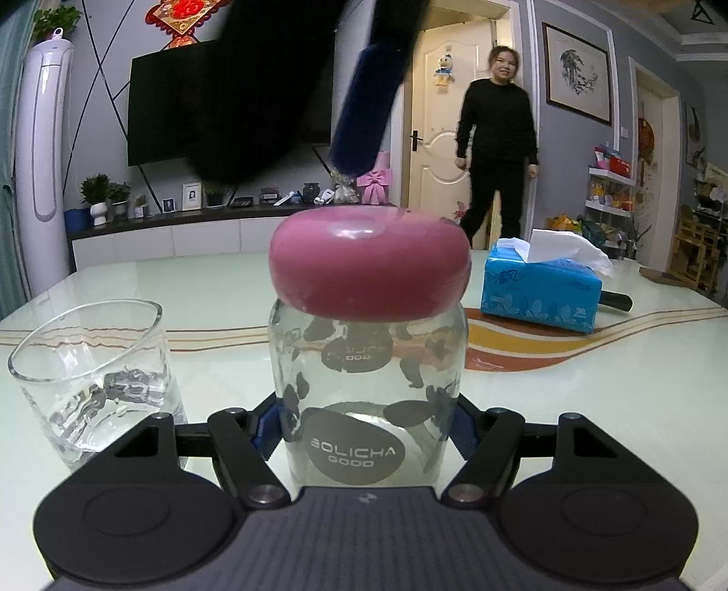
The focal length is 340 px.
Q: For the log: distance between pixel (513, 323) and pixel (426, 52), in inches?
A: Roughly 105.0in
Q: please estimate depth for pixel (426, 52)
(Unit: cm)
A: Roughly 198.9cm
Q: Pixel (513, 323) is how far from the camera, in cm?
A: Roughly 30.8cm
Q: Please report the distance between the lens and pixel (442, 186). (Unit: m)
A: Roughly 2.425m
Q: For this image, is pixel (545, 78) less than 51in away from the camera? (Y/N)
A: N
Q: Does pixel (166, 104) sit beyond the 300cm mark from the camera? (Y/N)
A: N
